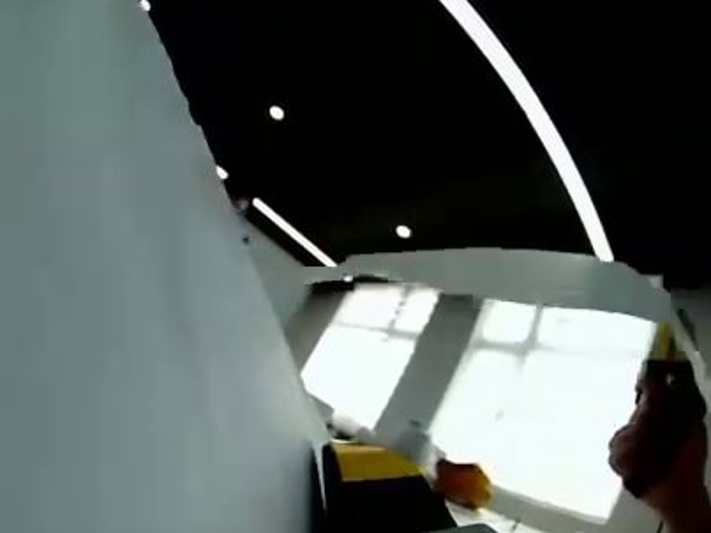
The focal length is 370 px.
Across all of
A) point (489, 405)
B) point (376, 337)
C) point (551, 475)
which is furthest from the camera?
point (376, 337)

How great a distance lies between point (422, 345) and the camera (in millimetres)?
3637

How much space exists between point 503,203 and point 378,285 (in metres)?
2.420

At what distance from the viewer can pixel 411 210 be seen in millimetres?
3437

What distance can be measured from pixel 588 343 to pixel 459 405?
1.178m

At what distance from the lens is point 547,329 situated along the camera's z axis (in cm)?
276.7

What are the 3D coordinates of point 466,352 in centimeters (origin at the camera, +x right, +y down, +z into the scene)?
(101.8, 76.1, 320.7)

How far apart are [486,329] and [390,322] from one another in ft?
4.146

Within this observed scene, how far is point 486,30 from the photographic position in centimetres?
141.1

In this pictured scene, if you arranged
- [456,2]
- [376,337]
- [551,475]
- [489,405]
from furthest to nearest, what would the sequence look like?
[376,337] > [489,405] > [551,475] > [456,2]

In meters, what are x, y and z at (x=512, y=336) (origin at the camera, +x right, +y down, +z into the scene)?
(1.371, 0.589, 2.985)

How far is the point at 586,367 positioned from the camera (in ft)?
7.519

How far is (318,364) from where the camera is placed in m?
4.604

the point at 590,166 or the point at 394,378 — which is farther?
the point at 394,378

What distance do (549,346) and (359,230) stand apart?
2373 millimetres

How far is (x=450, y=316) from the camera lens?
3627mm

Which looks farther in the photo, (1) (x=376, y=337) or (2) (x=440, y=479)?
(1) (x=376, y=337)

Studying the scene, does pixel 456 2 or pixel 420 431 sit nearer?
pixel 456 2

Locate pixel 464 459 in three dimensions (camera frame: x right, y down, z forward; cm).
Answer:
(87.8, 145.6, 249.2)

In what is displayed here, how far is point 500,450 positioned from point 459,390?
720 millimetres

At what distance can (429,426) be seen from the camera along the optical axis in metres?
2.926

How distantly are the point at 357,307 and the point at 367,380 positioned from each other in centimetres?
126.1

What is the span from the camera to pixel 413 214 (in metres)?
3.465
